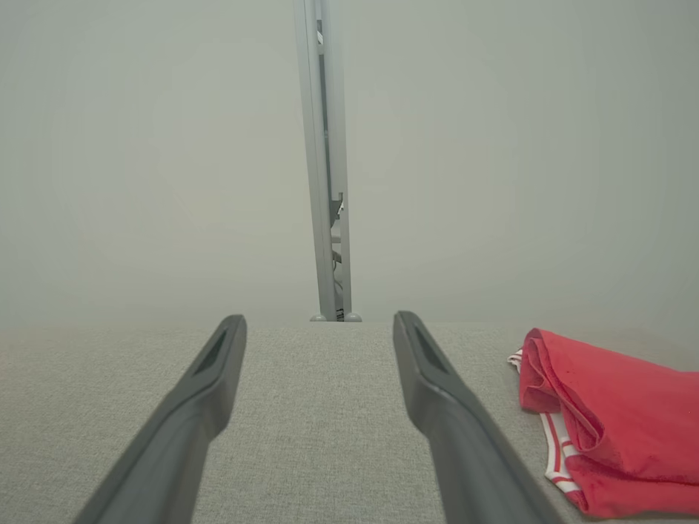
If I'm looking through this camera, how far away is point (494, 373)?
358 mm
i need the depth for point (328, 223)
735 mm
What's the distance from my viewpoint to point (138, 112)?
684 mm
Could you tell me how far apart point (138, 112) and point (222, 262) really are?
326 mm
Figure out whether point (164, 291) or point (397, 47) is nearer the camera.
point (397, 47)
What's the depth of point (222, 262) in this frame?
763 mm
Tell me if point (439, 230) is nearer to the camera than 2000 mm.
yep
